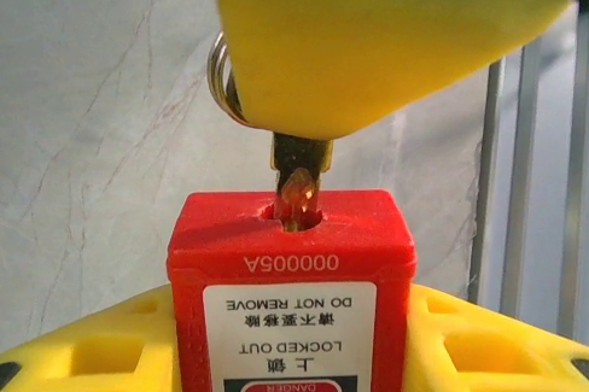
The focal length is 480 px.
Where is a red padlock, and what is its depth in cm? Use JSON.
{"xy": [292, 317], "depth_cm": 7.0}
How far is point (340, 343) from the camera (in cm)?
7.2
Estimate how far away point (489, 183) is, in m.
0.22
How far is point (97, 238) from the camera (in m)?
0.19
